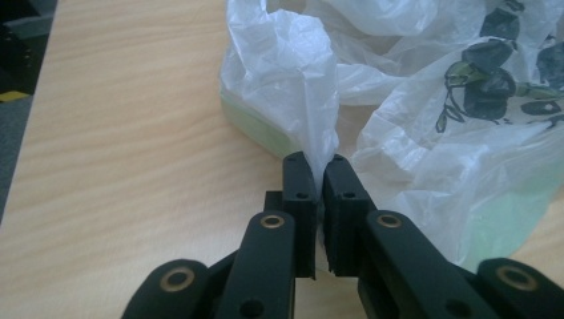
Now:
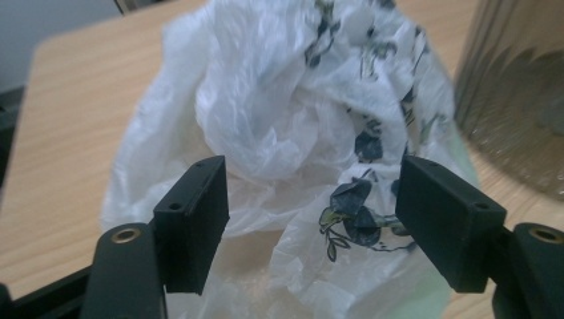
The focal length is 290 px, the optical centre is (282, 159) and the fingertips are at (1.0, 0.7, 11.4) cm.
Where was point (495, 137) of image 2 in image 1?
out of view
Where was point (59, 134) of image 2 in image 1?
[100, 25]
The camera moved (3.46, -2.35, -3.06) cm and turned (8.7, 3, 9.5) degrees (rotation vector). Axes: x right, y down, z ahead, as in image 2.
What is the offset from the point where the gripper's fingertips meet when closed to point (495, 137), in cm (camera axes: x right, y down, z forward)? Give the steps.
Match in image 1: out of view, so can't triangulate
Depth ≈ 20.7 cm
Right of the camera ≈ 15.4 cm
Down from the camera ≈ -1.6 cm
Offset = (right, down, depth) − fingertips = (15.4, -1.6, 20.7) − (1.0, 0.7, 11.4) = (14.4, -2.3, 9.3) cm
Between the fingers? no
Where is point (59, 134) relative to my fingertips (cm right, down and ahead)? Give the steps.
Match in image 1: (100, 25)
Lens distortion: small
Corrected for the turn = (100, 25) rotated by (-8.7, -3, -9.5) degrees = (72, 103)
Shift in y = 103 − 134 = -31 px
Pixels from centre = 103 − 159 = -56 px
Depth = (focal length × move down − pixels from centre × move ahead) / shift = (290 × (-2.35) − (-56) × (-3.06)) / (-31) = (-681.5 − 171.36) / (-31) = -852.86 / (-31) = 27.5 cm
Right of the camera ≈ -21.4 cm
Down from the camera ≈ -2.4 cm
Offset = (right, down, depth) − fingertips = (-21.4, -2.4, 27.5) − (1.0, 0.7, 11.4) = (-22.4, -3.1, 16.1) cm
Between the fingers? no
